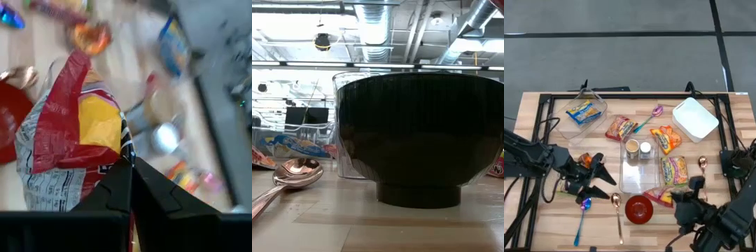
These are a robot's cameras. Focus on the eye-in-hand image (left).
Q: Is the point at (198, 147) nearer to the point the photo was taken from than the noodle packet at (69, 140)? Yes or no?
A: No
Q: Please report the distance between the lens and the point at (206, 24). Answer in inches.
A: Around 133.0 in
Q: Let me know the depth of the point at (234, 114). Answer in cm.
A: Around 284.6 cm
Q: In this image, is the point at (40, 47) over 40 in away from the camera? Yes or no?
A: No
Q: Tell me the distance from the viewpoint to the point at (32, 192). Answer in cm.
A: Around 11.1 cm
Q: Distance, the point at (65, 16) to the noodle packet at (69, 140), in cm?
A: Around 43.9 cm
